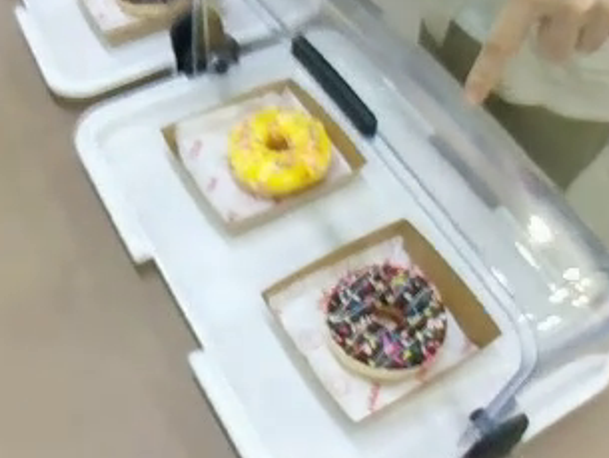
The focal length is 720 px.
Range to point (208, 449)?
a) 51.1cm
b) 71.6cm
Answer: a) 51.1cm
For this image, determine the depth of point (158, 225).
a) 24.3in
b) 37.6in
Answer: a) 24.3in
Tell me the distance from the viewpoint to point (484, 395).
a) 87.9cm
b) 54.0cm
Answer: b) 54.0cm
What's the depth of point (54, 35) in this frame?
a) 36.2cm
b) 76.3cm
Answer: b) 76.3cm
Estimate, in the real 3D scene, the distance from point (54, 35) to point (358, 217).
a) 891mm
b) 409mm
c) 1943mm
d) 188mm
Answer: b) 409mm
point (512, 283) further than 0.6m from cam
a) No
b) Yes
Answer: a) No
